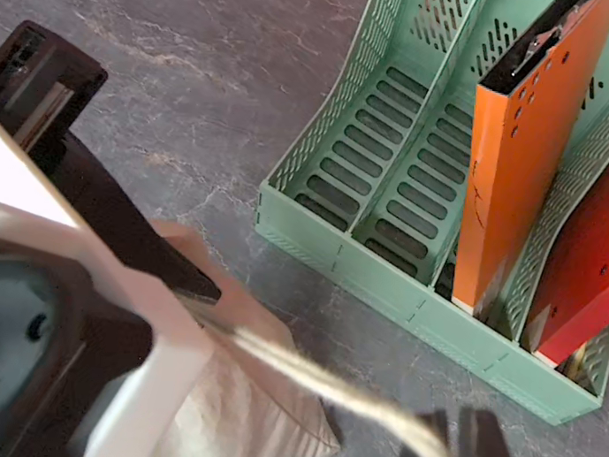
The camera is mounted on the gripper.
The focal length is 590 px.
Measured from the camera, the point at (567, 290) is 45.8 centimetres away.
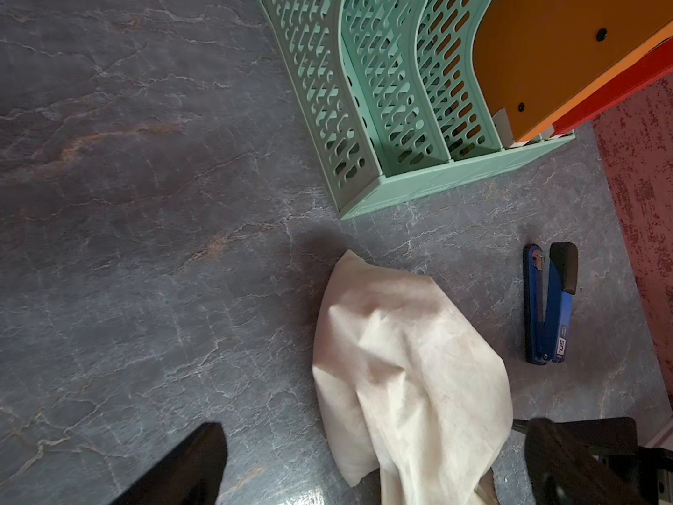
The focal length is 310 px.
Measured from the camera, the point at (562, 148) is 52.7 centimetres away.
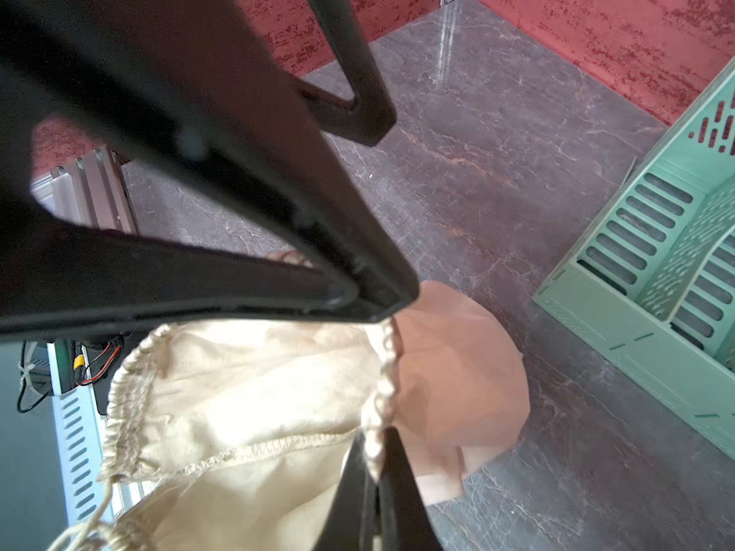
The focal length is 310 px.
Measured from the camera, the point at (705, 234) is 30.3 centimetres away.
